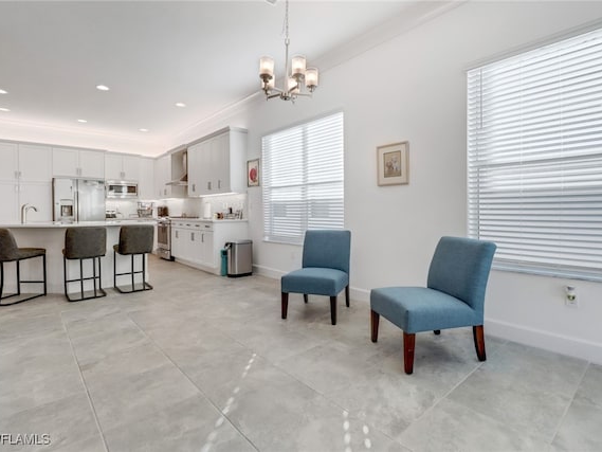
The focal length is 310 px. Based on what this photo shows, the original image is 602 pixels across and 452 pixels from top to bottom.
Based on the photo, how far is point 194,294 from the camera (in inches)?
169

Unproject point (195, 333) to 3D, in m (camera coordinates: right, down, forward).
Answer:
(-0.97, 1.00, 2.90)

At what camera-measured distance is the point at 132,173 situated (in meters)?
8.46

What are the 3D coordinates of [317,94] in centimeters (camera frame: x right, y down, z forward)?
(25, -186, 434)

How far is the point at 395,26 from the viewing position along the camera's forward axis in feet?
10.8

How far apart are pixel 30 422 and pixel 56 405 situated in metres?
0.15

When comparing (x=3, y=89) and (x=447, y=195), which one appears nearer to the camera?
(x=447, y=195)

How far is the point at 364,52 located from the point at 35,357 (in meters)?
4.39

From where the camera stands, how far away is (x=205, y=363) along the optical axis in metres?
2.32

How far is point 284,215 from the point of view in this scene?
5042 mm

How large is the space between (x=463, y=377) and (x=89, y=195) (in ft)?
28.2

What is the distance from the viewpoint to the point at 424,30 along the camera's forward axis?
3.10 metres

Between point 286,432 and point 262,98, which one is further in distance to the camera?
point 262,98

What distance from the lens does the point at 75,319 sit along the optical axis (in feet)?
11.1

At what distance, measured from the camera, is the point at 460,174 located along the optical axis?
287 cm

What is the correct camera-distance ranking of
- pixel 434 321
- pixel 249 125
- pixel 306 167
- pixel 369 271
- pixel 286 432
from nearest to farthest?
1. pixel 286 432
2. pixel 434 321
3. pixel 369 271
4. pixel 306 167
5. pixel 249 125

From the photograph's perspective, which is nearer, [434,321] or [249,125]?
[434,321]

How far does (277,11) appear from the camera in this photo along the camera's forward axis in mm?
3150

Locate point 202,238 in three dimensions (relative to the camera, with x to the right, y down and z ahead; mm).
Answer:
(-1850, 241, 5914)

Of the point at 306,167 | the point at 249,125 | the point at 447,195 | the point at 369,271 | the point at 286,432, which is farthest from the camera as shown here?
the point at 249,125

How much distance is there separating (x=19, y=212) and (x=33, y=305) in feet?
14.1

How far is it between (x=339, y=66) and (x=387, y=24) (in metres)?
0.82

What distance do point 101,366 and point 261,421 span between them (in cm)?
141
